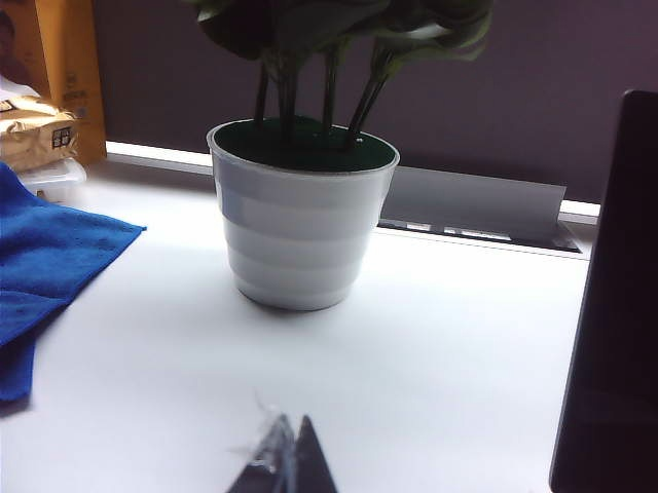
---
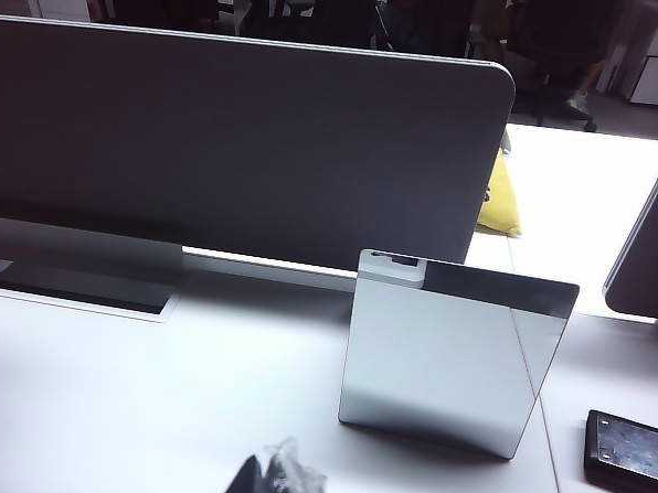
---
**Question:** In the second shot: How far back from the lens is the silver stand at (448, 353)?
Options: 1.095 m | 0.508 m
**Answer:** 0.508 m

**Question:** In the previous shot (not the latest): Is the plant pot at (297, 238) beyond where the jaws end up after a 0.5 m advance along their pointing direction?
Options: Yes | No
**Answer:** No

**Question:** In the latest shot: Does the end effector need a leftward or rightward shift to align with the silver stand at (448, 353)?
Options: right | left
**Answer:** right

